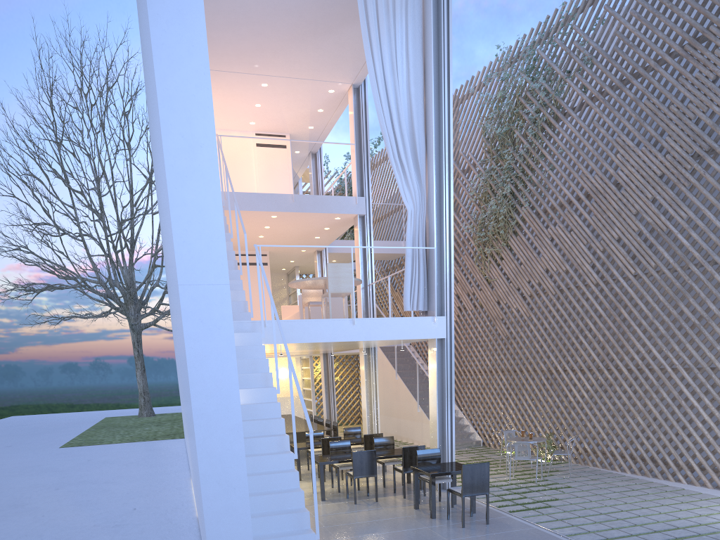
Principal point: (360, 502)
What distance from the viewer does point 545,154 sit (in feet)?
18.4

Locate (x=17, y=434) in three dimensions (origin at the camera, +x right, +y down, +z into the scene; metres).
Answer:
(-6.98, -1.39, 11.79)

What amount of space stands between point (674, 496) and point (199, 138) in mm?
3872

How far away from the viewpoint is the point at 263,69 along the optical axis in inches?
209

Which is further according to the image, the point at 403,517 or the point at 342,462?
the point at 342,462

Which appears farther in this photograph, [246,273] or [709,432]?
[246,273]

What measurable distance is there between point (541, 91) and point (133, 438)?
7714mm

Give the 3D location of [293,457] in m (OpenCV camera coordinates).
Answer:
(-0.39, -0.26, 3.35)

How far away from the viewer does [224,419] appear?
2.34 m

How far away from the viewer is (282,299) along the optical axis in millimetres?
9516

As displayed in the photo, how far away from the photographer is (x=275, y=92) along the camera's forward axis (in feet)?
18.9

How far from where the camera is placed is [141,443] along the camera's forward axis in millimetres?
9233

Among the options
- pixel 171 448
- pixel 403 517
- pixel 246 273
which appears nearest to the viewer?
pixel 403 517

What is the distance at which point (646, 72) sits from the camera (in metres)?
4.54

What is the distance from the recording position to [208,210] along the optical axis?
85.2 inches

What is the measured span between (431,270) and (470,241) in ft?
9.63

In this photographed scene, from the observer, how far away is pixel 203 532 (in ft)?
9.51

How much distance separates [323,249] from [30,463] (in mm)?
4779

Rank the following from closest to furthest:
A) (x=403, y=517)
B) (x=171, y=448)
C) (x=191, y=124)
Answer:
1. (x=191, y=124)
2. (x=403, y=517)
3. (x=171, y=448)

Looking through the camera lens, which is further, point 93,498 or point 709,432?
point 93,498

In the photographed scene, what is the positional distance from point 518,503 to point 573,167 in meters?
3.41

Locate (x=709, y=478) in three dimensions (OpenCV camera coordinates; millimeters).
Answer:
(2940, -203, 4873)

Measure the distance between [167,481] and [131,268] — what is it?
10539 mm
